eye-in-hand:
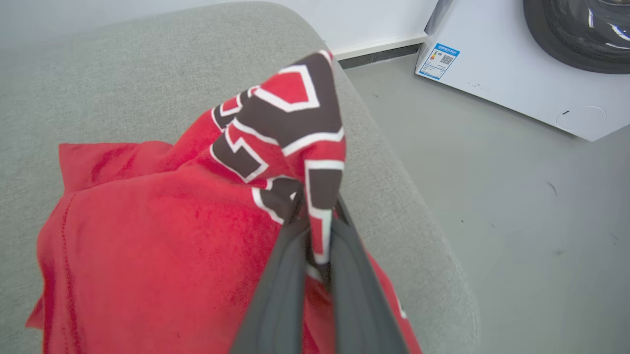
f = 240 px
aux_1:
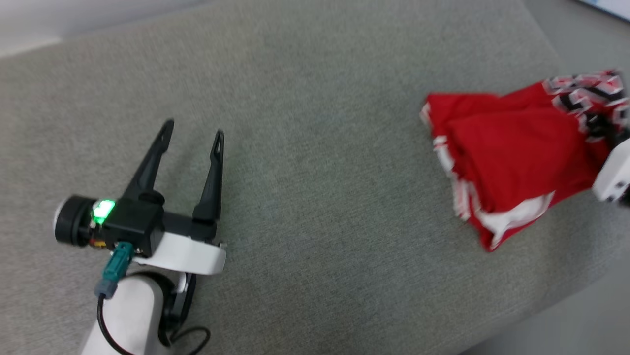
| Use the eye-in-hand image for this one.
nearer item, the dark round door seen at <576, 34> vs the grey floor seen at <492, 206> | The dark round door. |
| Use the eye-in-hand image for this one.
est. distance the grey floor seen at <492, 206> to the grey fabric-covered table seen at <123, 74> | 74 cm. |
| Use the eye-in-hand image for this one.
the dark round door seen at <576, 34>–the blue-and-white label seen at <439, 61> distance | 28 cm. |
